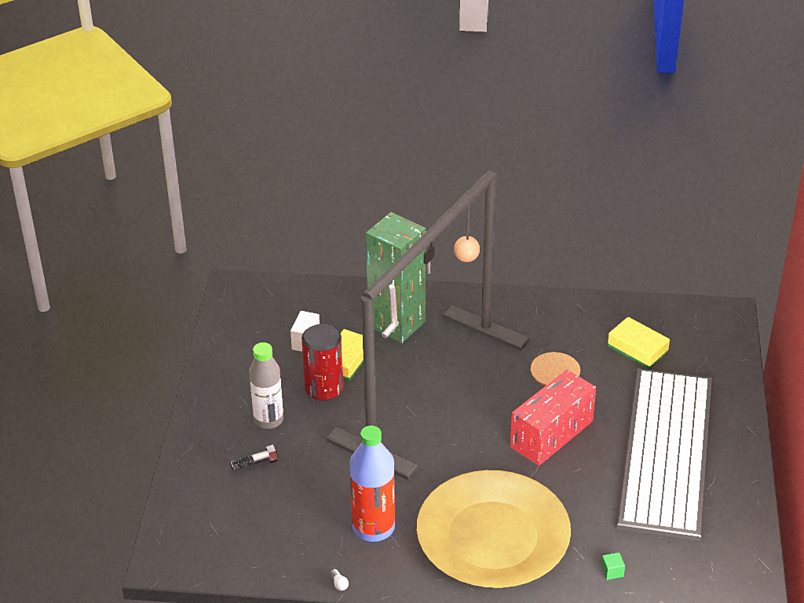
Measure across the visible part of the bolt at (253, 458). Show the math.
True size ~ 7.6 cm
Opposite edges: (231, 465), (276, 452)
Size in the image = sqrt((276 - 231)**2 + (465 - 452)**2) = 47 px
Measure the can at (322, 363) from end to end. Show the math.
True size ~ 13.2 cm
Opposite edges: (320, 323), (325, 399)
Size in the image = sqrt((325 - 320)**2 + (399 - 323)**2) = 76 px
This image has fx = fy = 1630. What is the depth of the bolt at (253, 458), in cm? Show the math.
Depth = focal length * true size / size in the image = 1630 * 7.6 / 47 = 263.6 cm
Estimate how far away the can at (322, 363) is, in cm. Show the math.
Depth = focal length * true size / size in the image = 1630 * 13.2 / 76 = 283.1 cm
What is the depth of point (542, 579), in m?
2.466
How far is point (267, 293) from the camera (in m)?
2.968
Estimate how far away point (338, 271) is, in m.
4.061
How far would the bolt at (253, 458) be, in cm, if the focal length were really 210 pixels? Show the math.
Depth = focal length * true size / size in the image = 210 * 7.6 / 47 = 34.0 cm
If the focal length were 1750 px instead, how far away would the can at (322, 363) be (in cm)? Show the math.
Depth = focal length * true size / size in the image = 1750 * 13.2 / 76 = 303.9 cm
